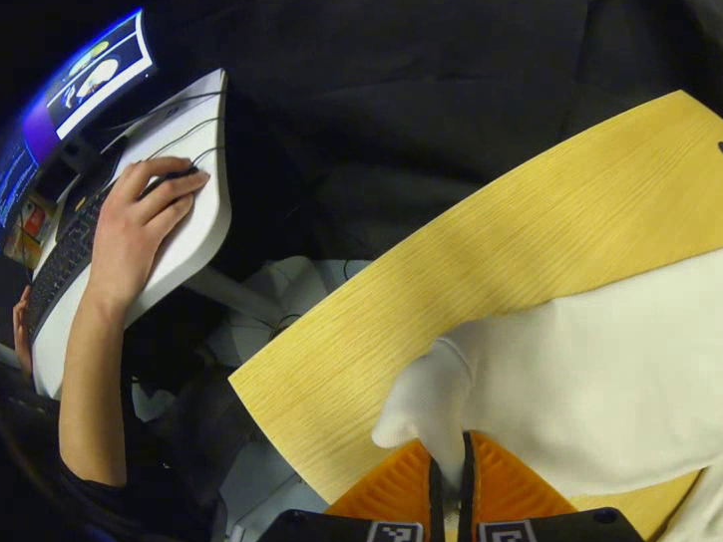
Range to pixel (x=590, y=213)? That's 20 cm.
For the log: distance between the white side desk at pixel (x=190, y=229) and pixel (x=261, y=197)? About 70 cm, straight-line.
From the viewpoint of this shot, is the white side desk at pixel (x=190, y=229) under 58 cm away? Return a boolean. true
